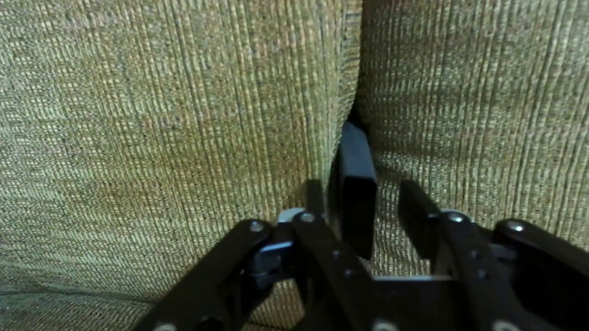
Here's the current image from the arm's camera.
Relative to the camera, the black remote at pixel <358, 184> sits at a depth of 15.8 centimetres.
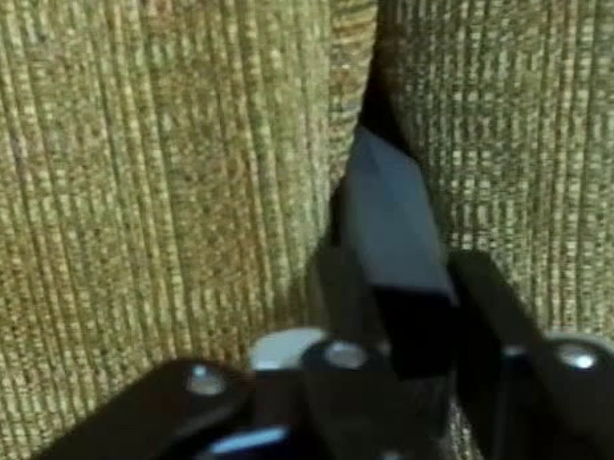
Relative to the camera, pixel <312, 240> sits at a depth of 20.7 centimetres.
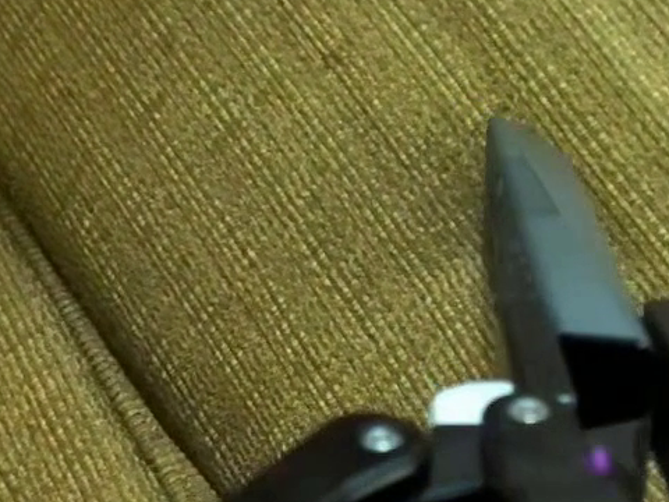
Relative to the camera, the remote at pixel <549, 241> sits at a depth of 17.9 centimetres.
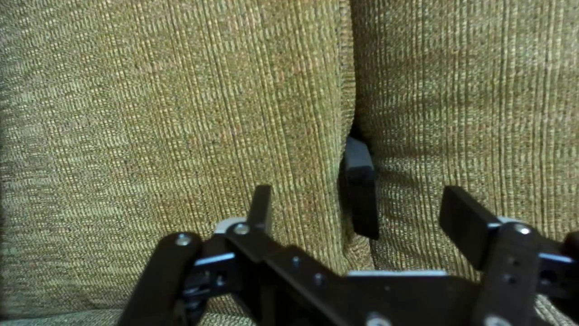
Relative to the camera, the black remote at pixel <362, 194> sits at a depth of 19.5 centimetres.
